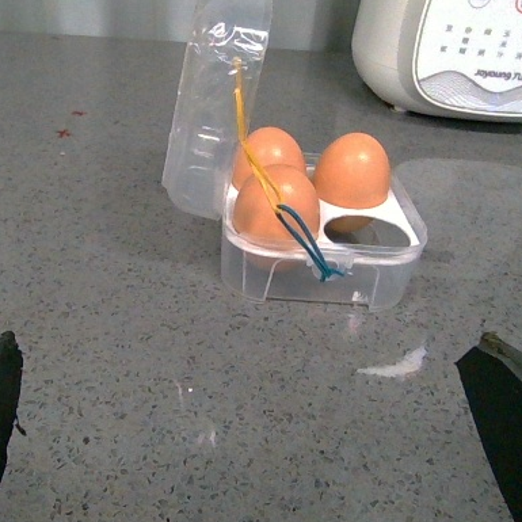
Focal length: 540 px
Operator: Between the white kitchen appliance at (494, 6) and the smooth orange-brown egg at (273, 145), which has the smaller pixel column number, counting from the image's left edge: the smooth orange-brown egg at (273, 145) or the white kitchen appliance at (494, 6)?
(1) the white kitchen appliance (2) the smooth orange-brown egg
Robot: (2)
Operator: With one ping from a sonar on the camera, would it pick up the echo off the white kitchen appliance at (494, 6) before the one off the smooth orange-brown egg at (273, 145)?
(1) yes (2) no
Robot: (2)
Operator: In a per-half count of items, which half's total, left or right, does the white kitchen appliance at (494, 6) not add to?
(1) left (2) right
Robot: (1)
